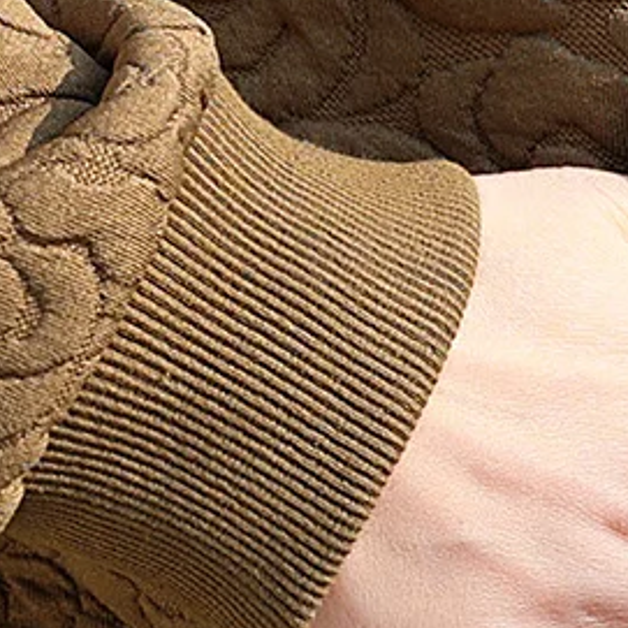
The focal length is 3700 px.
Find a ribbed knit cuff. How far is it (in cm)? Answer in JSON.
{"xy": [260, 374], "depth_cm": 56.0}
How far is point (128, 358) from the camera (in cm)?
55.3
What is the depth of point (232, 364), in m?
0.56
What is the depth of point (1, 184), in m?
0.54
